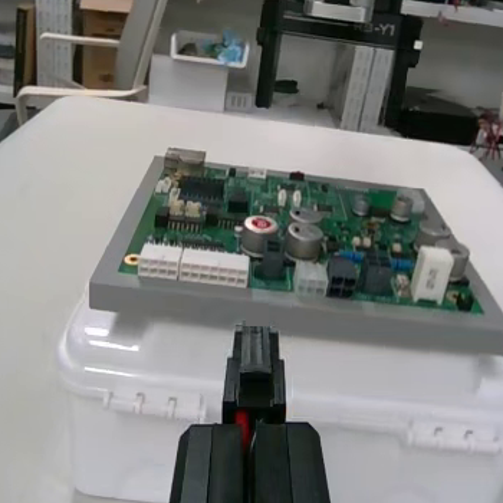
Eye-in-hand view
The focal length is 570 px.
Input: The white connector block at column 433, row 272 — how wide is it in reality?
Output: 0.016 metres, roughly.
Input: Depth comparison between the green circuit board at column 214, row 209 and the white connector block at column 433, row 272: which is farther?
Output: The green circuit board is more distant.
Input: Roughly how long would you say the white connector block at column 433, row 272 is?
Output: around 0.025 metres
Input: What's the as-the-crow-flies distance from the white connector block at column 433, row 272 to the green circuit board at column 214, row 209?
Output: Straight line: 0.129 metres.
